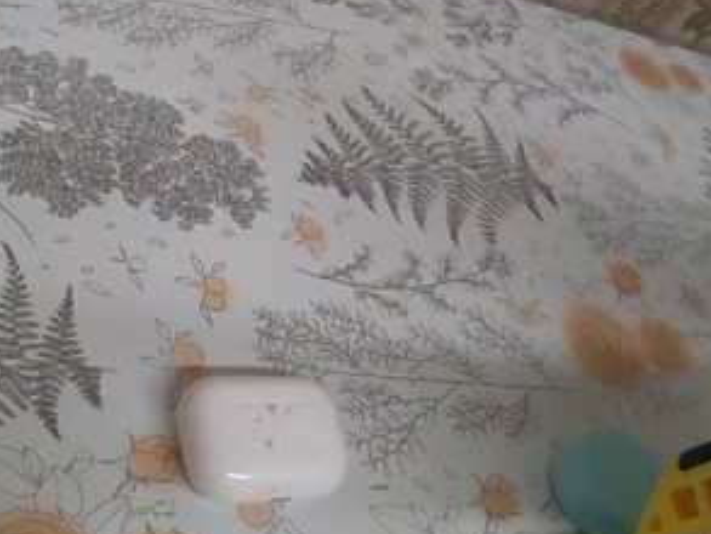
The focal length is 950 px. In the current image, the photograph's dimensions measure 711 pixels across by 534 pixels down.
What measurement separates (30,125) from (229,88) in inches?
4.15

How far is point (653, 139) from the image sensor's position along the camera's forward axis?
609 mm

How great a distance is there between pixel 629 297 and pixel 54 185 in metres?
0.293

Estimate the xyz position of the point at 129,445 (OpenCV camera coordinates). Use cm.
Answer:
(-7.5, 6.0, 30.8)

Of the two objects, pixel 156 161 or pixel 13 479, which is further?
pixel 156 161

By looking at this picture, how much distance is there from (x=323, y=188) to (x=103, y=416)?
0.541ft

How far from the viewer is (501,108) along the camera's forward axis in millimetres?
546

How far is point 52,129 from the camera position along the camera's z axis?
373 mm

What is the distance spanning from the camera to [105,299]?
0.338 metres

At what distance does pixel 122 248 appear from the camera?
0.355 m

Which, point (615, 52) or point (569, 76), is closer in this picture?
point (569, 76)

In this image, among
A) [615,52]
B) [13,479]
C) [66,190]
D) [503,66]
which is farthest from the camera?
[615,52]

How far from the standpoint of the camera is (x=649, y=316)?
0.496m

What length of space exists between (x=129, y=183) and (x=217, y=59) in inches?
4.01

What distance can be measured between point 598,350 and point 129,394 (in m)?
0.236

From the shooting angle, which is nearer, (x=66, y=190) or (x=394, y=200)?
(x=66, y=190)

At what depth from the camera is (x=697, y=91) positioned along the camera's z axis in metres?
0.679

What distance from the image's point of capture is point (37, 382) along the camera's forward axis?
0.304 m

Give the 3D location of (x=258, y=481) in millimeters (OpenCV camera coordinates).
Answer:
(-32, 70, 305)

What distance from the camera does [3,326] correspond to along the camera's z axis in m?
0.309

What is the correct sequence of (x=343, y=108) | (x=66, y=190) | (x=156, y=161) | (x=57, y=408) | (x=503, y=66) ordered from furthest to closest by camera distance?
(x=503, y=66), (x=343, y=108), (x=156, y=161), (x=66, y=190), (x=57, y=408)

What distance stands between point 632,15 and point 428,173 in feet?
1.090

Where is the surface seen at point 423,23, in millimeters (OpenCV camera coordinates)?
(38, -141, 561)
